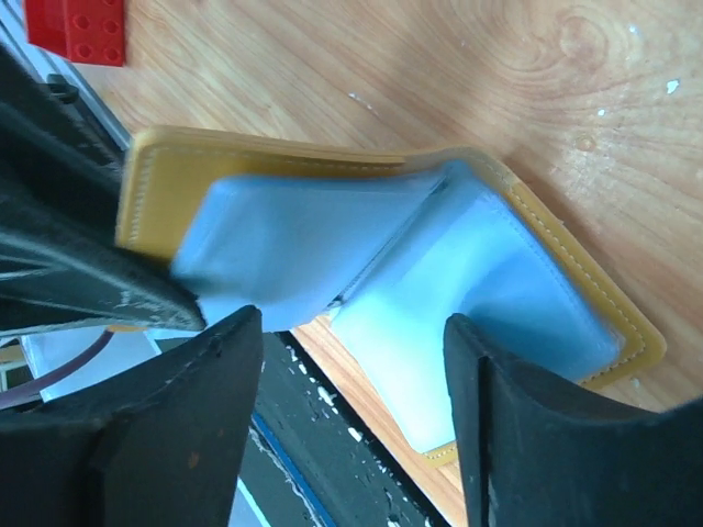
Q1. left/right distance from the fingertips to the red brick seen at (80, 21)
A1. 6.7 in left

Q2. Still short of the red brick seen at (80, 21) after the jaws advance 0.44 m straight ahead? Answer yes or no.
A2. no

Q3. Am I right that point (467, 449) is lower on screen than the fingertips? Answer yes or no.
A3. yes

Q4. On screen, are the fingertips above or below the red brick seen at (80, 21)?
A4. below

